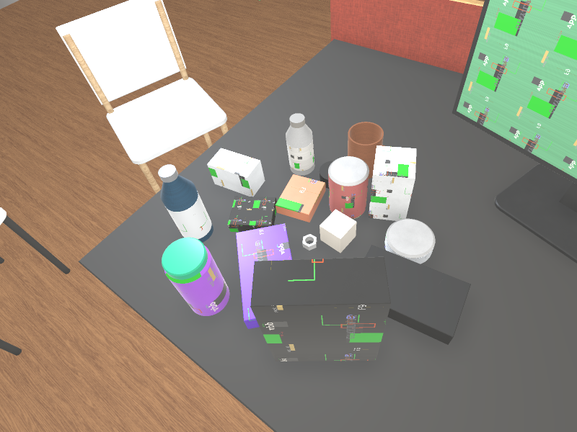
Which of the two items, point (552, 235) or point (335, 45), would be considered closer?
point (552, 235)

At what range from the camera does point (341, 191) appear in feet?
2.252

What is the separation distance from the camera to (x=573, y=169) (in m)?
0.650

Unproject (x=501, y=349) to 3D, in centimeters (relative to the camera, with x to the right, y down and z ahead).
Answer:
(32.6, 20.5, 58.0)

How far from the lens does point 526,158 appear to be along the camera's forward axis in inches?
31.55

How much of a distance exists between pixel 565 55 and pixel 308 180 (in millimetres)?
467

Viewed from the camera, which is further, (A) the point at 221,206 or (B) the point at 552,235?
(A) the point at 221,206

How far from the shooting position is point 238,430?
1.310 meters

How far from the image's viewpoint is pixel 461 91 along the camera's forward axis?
75.3 cm

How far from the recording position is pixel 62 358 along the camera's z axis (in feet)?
5.029

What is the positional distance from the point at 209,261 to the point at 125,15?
1.389 metres

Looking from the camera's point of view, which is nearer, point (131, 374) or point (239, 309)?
point (239, 309)

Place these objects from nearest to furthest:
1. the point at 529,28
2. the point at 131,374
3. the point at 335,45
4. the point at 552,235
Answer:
1. the point at 529,28
2. the point at 552,235
3. the point at 335,45
4. the point at 131,374

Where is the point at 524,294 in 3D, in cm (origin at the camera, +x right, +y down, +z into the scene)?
(39.1, 13.0, 62.8)

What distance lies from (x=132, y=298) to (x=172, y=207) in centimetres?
19.1

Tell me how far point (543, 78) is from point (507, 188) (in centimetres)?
21.8

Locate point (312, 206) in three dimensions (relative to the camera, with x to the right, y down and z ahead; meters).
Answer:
(0.048, -0.019, 0.751)

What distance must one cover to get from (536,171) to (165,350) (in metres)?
1.387

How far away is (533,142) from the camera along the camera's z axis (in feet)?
2.246

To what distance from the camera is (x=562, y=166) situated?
0.663 metres

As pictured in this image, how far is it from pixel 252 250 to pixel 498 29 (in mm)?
561

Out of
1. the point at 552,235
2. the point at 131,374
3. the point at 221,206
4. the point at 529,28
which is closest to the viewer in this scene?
the point at 529,28

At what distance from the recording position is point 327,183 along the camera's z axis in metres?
0.798
